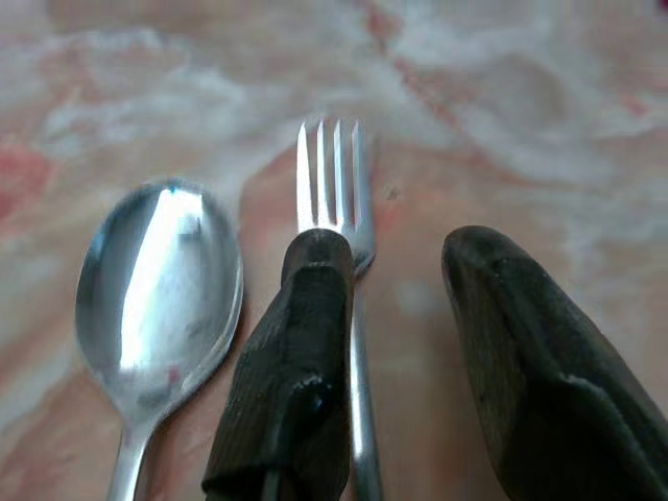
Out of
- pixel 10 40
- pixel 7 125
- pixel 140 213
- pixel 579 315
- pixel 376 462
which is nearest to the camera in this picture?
pixel 579 315

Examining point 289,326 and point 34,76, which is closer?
point 289,326

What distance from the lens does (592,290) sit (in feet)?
0.398

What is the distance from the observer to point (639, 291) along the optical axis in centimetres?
12.2

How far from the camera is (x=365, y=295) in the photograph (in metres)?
0.112

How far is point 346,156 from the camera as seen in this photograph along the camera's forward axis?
0.488ft

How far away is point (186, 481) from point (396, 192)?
0.100 meters

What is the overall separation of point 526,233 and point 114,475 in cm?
12.9

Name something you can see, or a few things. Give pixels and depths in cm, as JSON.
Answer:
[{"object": "fork", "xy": [362, 232], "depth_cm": 12.6}]

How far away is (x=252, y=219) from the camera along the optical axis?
0.130 meters

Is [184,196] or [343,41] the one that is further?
[343,41]

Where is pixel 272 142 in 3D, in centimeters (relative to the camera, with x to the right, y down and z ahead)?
(-2.2, -3.8, 15.4)

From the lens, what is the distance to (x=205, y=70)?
0.185 metres

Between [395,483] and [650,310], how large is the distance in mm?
90

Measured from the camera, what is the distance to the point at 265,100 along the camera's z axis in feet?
0.565

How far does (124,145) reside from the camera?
0.151m

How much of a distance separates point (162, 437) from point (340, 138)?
11.3 centimetres

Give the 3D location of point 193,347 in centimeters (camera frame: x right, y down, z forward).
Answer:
(-3.2, 2.4, 9.6)
